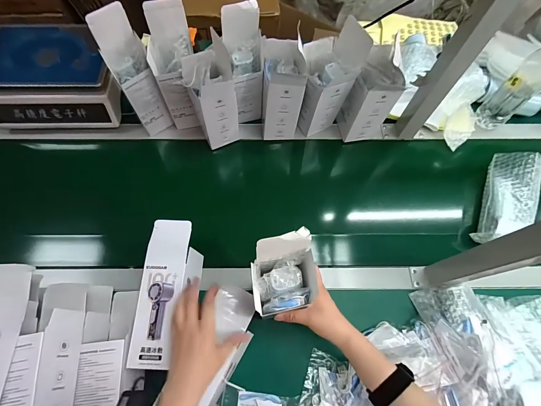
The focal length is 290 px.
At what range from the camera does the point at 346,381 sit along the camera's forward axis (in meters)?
0.480

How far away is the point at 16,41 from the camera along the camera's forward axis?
2.016 feet

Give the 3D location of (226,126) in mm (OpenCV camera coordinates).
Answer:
(-94, -163, 621)

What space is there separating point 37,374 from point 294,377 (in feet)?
1.339

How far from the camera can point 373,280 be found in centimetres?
62.5

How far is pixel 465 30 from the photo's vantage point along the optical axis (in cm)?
47.9

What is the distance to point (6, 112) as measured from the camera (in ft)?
2.021

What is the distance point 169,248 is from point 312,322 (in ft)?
0.885

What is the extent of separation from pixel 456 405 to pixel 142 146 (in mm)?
863

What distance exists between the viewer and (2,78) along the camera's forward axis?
61.1 centimetres

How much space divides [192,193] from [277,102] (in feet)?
1.346

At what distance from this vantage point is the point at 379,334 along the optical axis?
1.673 feet

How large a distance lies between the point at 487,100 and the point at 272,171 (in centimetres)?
53.5

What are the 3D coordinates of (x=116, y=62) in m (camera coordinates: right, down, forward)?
(-0.289, -0.262, 0.538)

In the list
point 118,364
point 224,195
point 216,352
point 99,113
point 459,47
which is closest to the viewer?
point 216,352

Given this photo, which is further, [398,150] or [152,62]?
[398,150]

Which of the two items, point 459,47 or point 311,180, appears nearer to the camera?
point 459,47

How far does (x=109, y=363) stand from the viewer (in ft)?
1.372

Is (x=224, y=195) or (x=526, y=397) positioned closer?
(x=526, y=397)

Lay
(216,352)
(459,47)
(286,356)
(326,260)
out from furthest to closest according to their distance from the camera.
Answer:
(326,260)
(286,356)
(459,47)
(216,352)

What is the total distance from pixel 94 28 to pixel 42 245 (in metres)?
2.098

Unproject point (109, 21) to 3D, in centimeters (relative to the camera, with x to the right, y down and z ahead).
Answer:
(-28.1, -31.5, 50.0)

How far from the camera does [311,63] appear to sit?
562 millimetres
